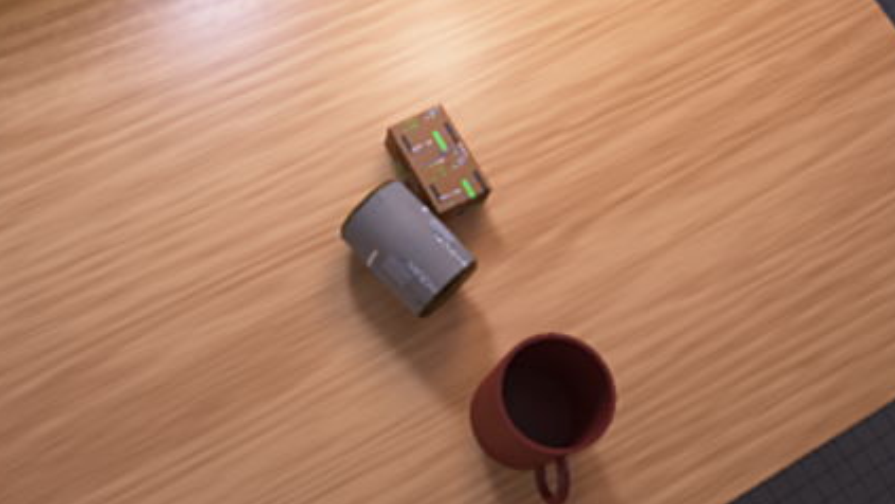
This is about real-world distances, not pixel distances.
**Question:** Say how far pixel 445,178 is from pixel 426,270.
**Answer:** 10.9 centimeters

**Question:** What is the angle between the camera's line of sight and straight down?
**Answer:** 22°

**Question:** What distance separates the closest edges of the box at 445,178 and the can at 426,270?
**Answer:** 0.7 centimeters

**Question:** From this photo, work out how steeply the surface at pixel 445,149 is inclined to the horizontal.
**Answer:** 0°

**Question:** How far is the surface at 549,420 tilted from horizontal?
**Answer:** 0°

